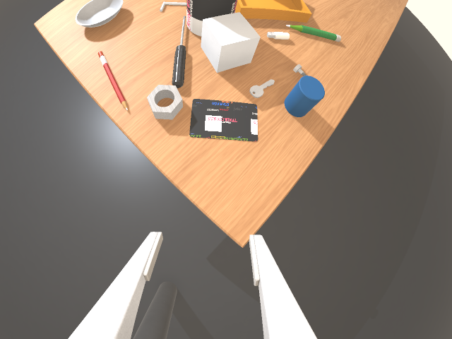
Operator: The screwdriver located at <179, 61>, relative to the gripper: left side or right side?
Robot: left
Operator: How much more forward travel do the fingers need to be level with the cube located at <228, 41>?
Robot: 7.7 inches
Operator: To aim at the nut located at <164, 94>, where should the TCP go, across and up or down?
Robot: left: 2.7 inches, up: 2.2 inches
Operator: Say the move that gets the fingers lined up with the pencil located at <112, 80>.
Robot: left: 5.8 inches, up: 3.2 inches
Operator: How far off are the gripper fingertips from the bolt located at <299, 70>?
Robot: 11.5 inches
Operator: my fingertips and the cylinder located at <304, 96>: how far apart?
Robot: 8.2 inches
